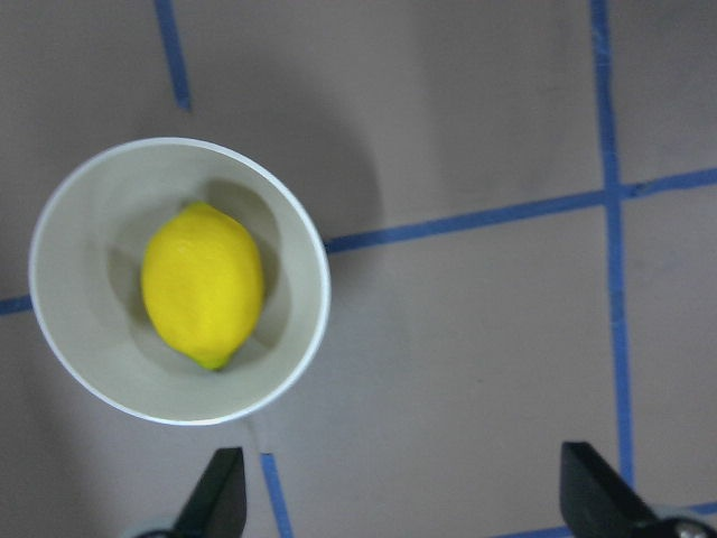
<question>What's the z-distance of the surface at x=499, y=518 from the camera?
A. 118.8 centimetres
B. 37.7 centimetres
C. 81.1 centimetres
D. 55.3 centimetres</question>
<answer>B</answer>
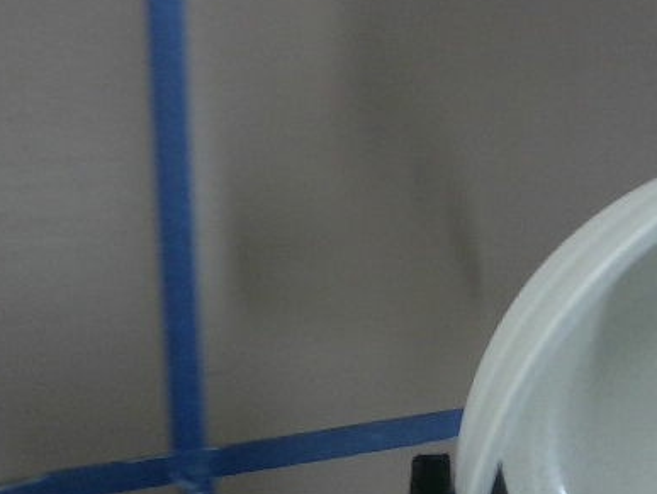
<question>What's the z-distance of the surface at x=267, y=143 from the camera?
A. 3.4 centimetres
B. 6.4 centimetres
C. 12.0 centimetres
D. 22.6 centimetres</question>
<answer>D</answer>
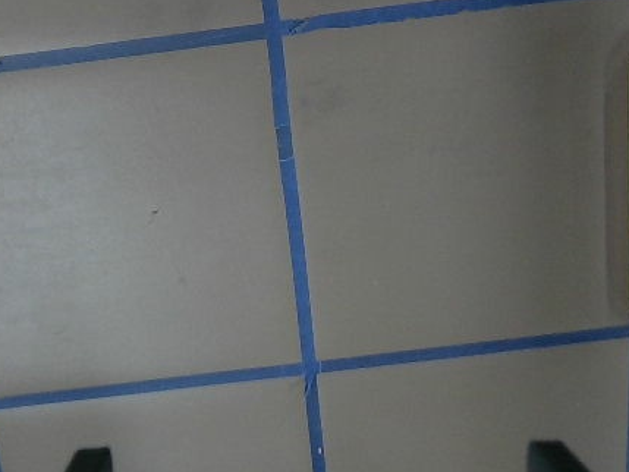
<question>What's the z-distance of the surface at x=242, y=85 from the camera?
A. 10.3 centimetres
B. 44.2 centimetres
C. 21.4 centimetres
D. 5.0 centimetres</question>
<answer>B</answer>
